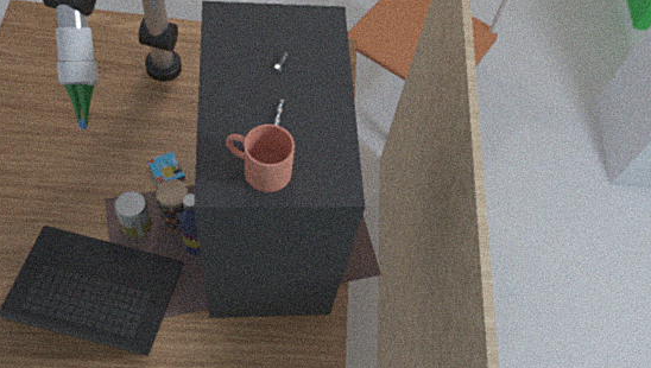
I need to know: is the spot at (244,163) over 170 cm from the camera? No.
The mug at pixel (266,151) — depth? 117 cm or so.
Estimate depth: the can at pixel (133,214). Around 158 cm.
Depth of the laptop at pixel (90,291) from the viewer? Roughly 157 cm from the viewpoint.
